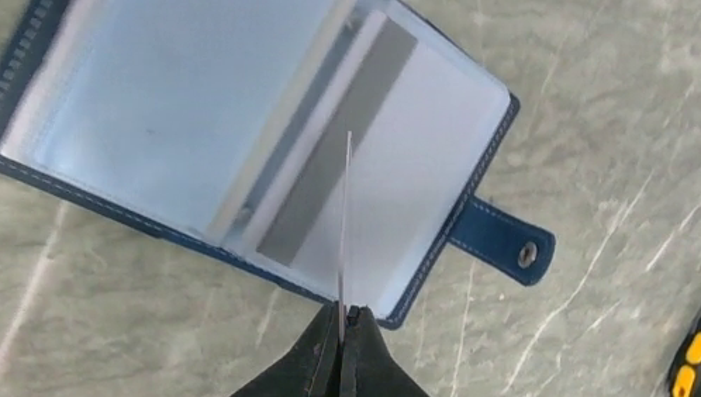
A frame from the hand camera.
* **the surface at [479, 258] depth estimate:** 0.24 m
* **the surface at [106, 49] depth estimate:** 0.17 m
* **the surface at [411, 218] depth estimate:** 0.23 m
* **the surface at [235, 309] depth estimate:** 0.21 m
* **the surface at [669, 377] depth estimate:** 0.36 m
